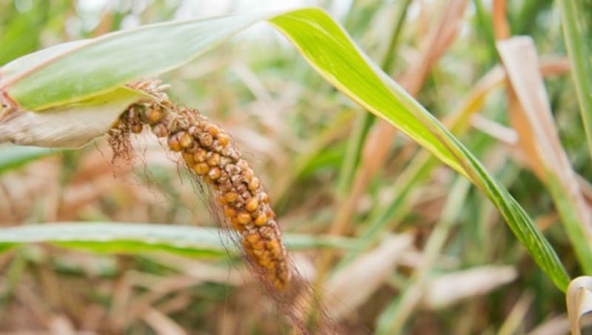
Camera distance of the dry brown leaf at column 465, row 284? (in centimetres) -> 146.6
